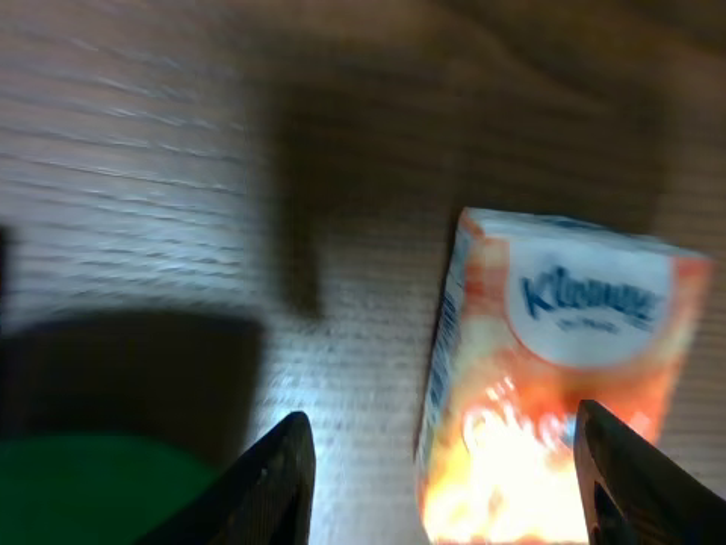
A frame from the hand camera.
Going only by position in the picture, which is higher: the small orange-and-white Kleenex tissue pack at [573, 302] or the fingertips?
The small orange-and-white Kleenex tissue pack at [573, 302].
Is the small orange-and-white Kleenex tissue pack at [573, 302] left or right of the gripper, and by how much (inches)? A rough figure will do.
Right: 1 in.
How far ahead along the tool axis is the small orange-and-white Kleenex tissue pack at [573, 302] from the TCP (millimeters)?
13 mm.
